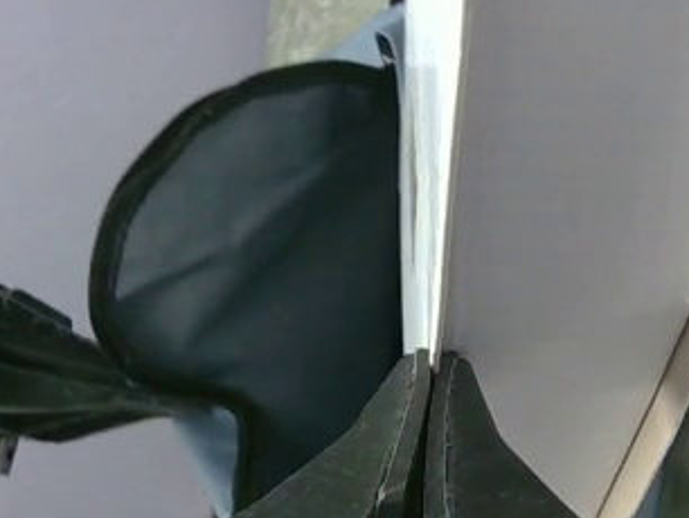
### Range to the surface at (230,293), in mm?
380 millimeters.

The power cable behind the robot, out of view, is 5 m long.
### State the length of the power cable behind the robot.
The power cable is 5 m long.

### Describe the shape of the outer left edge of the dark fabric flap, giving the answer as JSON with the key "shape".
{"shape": "curved"}

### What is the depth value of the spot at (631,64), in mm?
96 millimeters.

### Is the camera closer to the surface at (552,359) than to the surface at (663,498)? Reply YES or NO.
YES.

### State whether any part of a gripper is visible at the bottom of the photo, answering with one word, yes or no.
Yes

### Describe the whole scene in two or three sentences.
A dark fabric flap with a black border lies on a pale purplish-grey surface, with a dark strap-like piece at the left. Beside it is a bright white vertical edge next to a broad, flat grey panel. The two dark, pointed fingers of a gripper come in from the bottom and meet near the white edge.

